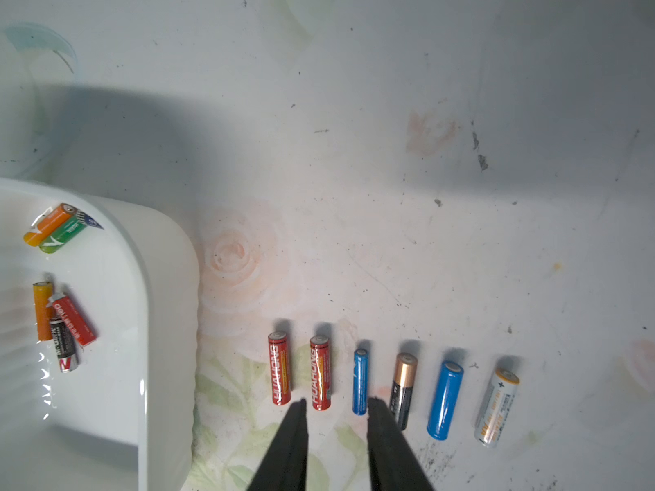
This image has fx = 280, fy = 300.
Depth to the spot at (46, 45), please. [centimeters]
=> around 19.4 cm
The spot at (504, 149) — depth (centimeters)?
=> around 16.4 cm
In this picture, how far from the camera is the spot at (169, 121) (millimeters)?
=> around 187 mm
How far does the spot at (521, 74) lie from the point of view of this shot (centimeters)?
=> around 15.7 cm
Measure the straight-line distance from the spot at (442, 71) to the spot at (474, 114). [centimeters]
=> around 3.0 cm
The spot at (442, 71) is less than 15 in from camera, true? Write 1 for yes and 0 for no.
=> 1
